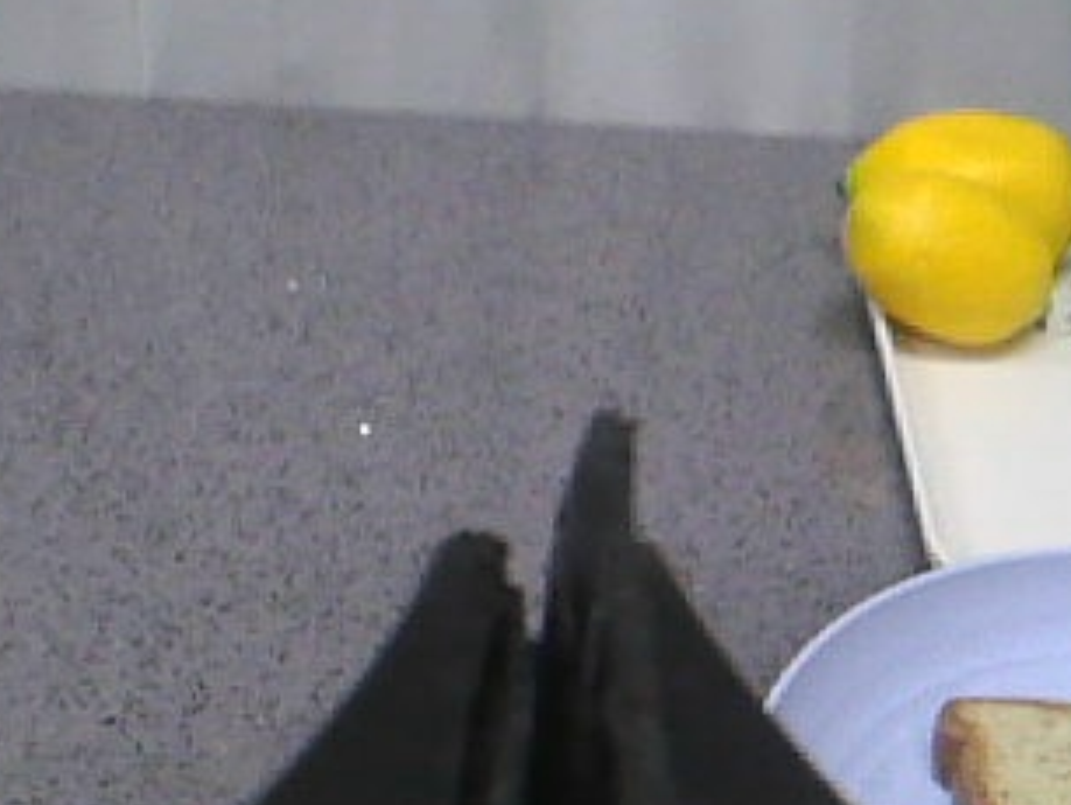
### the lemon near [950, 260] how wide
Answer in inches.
2.8 inches

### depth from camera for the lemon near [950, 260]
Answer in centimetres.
57.1 centimetres

